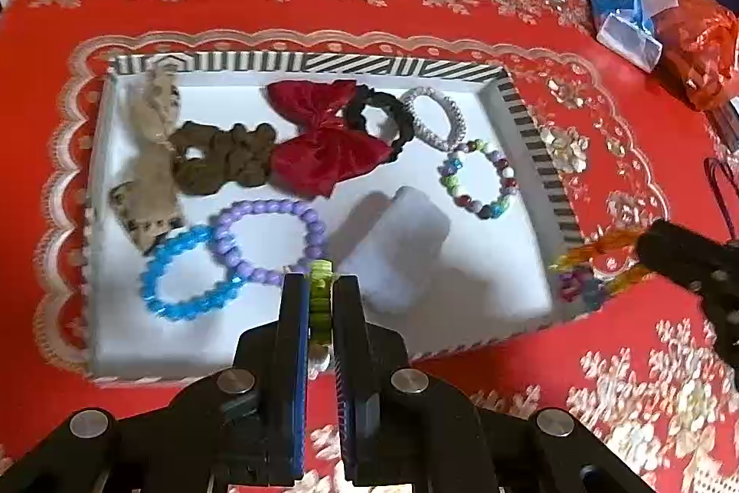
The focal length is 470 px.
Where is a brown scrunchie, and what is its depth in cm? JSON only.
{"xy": [235, 156], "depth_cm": 30.5}
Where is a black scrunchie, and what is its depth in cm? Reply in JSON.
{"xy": [367, 97], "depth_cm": 37.1}
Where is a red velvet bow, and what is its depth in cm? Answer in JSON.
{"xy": [324, 156], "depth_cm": 32.2}
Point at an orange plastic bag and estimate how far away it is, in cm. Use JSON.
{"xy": [707, 42], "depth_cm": 45.7}
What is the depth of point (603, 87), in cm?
48.2
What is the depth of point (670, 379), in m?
0.295
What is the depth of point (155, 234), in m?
0.266
